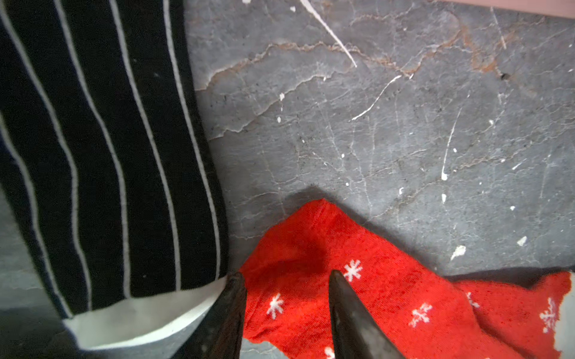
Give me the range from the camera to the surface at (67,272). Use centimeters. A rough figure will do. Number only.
8
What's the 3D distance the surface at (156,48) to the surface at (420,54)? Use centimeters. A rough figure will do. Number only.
12
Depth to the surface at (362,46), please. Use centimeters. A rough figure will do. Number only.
10
